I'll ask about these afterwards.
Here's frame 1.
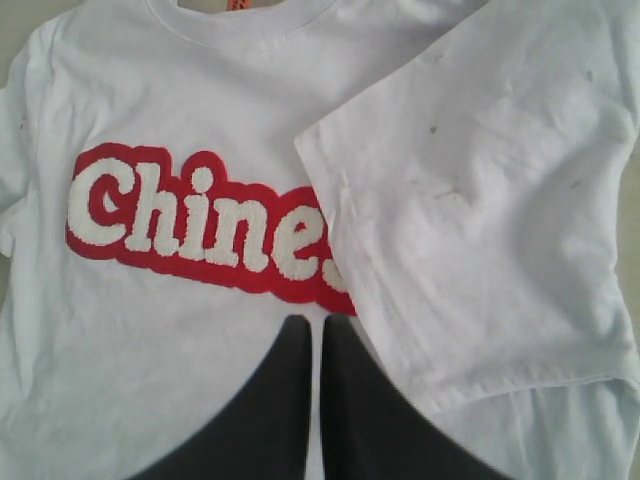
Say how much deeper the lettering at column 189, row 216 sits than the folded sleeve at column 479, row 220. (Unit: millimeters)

101

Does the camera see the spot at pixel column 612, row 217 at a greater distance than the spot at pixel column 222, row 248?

No

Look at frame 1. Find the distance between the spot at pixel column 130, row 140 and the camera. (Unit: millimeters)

378

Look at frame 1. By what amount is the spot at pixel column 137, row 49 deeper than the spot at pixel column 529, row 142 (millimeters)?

155

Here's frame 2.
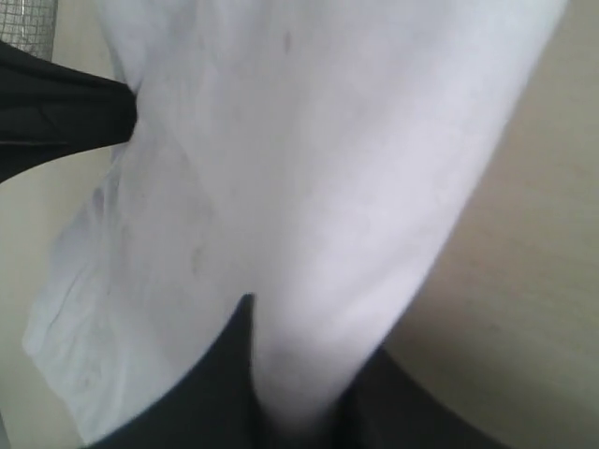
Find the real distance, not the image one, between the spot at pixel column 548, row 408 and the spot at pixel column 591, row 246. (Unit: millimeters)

31

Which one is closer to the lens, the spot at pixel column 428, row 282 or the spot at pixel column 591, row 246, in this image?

spot at pixel column 591, row 246

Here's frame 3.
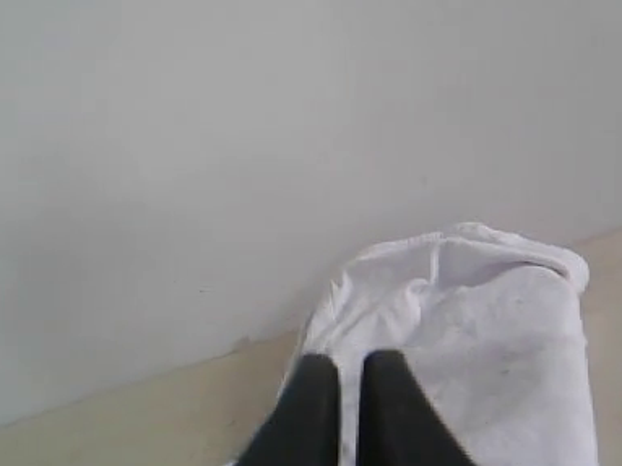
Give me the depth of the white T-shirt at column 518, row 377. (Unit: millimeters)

464

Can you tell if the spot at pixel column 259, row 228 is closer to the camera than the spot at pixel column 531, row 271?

No

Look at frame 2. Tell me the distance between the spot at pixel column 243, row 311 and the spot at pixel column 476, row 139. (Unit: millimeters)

62

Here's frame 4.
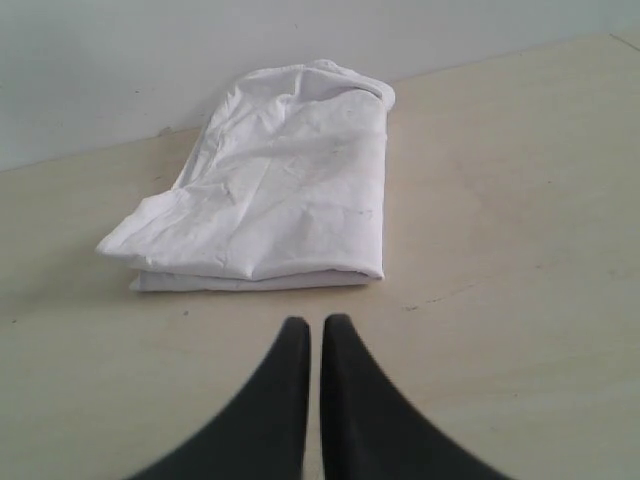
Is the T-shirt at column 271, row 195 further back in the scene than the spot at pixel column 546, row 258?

Yes

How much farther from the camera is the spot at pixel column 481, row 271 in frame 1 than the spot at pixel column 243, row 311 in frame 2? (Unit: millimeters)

136

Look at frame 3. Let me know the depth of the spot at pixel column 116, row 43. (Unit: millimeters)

619

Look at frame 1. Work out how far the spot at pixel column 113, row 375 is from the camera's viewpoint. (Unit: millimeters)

354

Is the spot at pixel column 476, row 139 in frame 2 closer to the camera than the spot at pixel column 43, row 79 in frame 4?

Yes

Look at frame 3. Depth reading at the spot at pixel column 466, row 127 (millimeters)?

632

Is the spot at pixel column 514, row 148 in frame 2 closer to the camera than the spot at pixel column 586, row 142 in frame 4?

Yes

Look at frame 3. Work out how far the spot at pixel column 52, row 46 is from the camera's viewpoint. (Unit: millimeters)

625

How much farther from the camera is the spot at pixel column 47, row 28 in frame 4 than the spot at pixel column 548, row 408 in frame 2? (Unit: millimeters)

498

